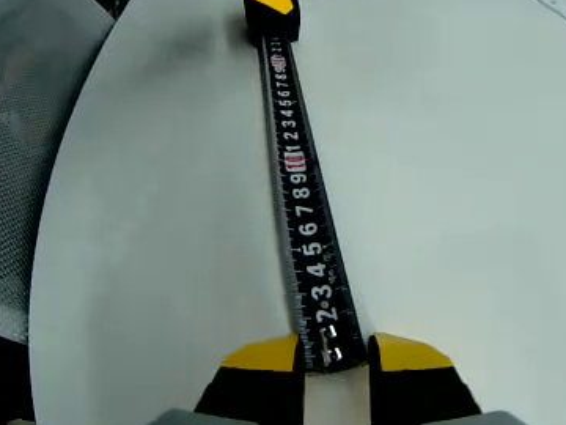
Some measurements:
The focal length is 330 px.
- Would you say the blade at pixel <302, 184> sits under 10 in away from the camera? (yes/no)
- Yes.
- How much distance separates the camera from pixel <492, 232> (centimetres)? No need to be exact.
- The camera is 14 cm from pixel <492, 232>.
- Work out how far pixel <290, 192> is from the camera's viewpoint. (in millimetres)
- 160 mm or so.
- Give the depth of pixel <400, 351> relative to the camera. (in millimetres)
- Maybe 91 mm.
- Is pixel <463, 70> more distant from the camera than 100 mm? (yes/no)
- Yes.
